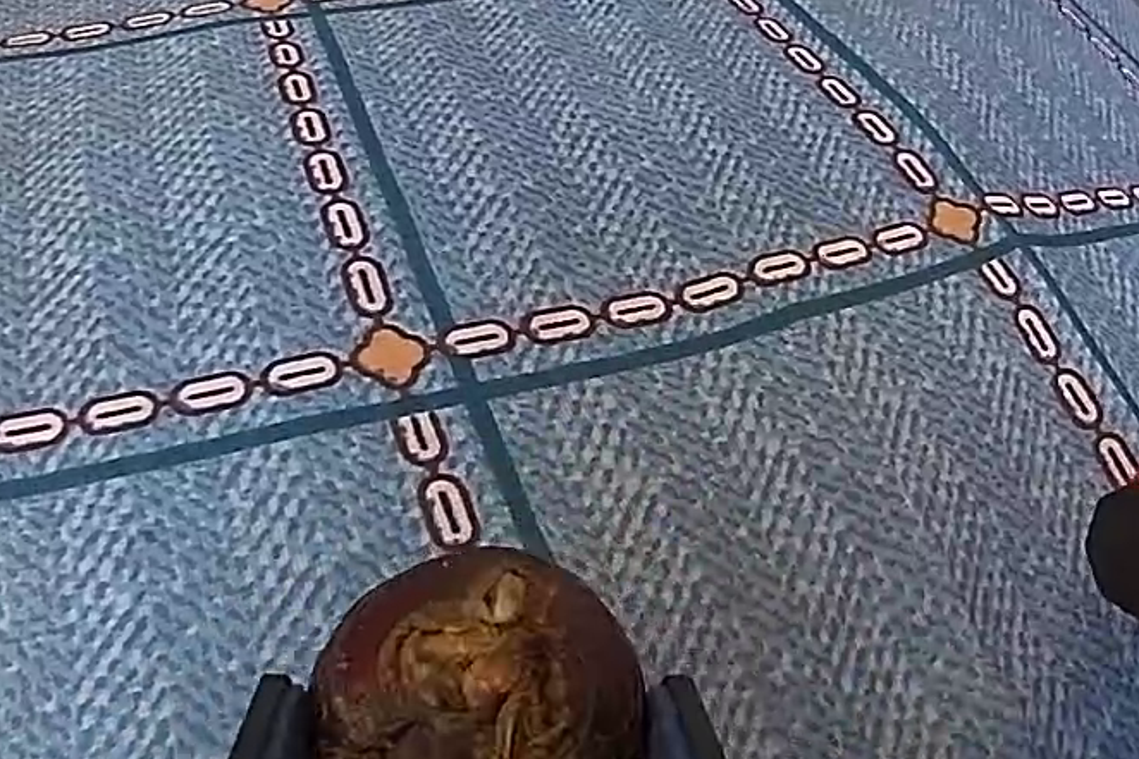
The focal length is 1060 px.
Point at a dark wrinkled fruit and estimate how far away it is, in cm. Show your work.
Location: (475, 685)
Opposite edges: (317, 720), (642, 720)
Span in pixels = 642 - 317 = 325 px
Real span ≈ 3.7 cm
Depth = focal length × real span / span in pixels = 1060 × 3.7 / 325 = 12.1 cm
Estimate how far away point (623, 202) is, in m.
0.21
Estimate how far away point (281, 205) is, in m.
0.20
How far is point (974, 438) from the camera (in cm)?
18.1
